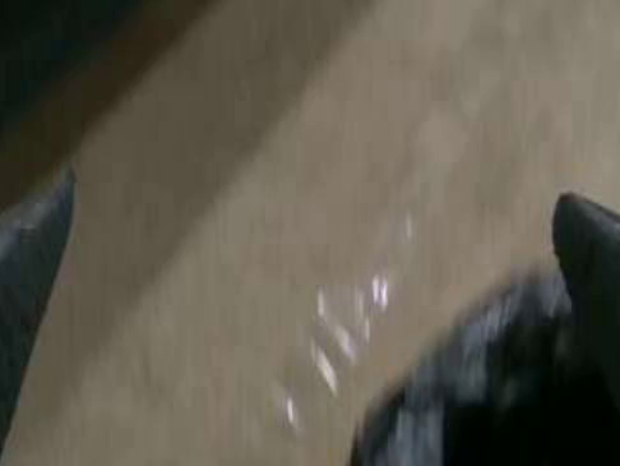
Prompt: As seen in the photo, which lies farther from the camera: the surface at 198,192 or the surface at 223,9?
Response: The surface at 223,9.

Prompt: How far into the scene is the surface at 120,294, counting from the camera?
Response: Around 53 centimetres.

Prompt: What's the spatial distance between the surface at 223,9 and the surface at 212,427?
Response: Around 40 centimetres.

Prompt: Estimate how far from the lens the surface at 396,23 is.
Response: Around 76 centimetres.

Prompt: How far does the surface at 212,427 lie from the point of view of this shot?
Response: Around 48 centimetres.

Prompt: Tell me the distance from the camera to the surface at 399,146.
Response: Around 66 centimetres.

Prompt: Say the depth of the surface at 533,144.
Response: Around 68 centimetres.

